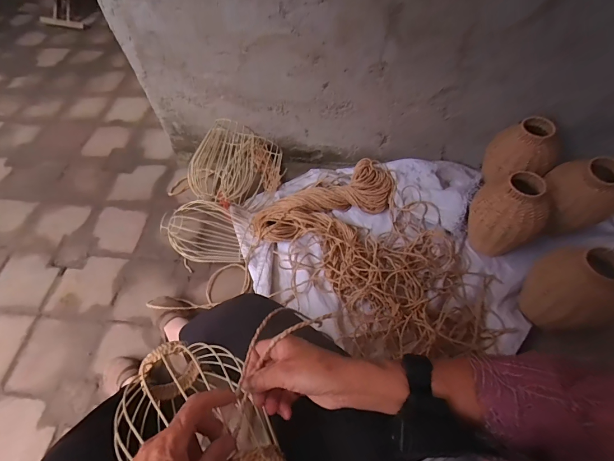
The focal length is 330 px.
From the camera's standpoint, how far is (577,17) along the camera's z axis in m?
0.866

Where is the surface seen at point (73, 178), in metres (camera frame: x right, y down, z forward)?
(-0.901, -0.200, 1.277)

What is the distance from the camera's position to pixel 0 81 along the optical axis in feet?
5.747

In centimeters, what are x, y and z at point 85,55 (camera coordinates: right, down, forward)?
(-122.7, -96.6, 183.6)

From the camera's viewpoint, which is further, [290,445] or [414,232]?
[414,232]

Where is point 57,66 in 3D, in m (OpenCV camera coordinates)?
(-1.356, -0.892, 1.805)

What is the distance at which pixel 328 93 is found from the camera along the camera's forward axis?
1.012 metres

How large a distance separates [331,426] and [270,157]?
0.885 metres

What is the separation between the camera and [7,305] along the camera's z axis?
0.993 metres

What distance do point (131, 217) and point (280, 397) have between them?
100.7 cm

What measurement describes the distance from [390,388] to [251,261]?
2.457 ft

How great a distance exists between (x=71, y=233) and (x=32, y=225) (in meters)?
0.159

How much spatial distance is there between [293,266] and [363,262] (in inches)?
8.37

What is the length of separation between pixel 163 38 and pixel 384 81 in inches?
24.62

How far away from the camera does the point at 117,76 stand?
167.4 centimetres

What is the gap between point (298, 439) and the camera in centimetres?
50.1

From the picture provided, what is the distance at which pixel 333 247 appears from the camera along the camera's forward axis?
1.011 metres

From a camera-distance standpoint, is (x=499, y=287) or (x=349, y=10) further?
(x=499, y=287)

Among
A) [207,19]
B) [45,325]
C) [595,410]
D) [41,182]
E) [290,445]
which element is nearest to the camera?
[595,410]

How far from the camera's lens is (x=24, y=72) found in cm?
179.2

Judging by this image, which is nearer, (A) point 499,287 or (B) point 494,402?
(B) point 494,402

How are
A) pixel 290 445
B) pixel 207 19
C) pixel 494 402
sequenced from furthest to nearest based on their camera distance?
pixel 207 19, pixel 290 445, pixel 494 402

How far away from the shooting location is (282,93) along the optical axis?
1.021 meters
